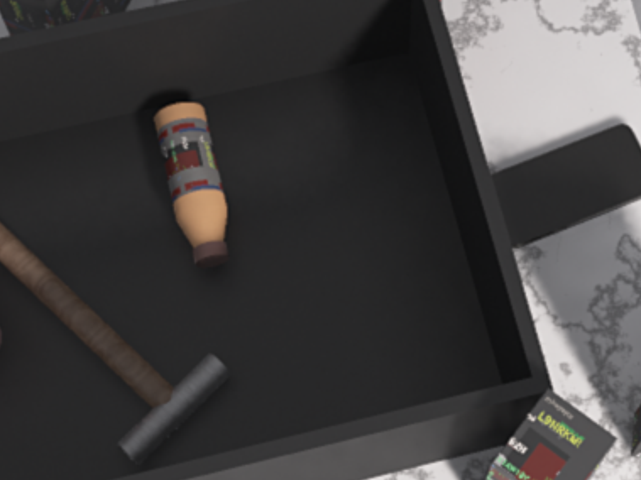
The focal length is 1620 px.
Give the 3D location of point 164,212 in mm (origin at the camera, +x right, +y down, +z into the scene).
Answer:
(-141, -25, 1486)

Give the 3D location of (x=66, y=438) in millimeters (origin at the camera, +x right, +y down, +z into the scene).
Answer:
(-218, 171, 1417)

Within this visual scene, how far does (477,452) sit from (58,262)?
16.19 inches

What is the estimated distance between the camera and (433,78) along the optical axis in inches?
55.55

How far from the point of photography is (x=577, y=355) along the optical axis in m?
1.432

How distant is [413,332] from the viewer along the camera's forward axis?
1.441 metres

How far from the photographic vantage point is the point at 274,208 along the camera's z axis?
1.484 meters

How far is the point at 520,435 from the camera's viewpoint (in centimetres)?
121.1

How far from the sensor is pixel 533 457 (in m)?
1.205

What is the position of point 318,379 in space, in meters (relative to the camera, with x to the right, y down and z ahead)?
(-0.001, 0.123, 1.429)

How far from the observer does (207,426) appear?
55.79 inches

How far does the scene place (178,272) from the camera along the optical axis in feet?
4.808

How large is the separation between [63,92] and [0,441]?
0.310 meters

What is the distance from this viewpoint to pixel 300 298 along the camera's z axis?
1.454 meters
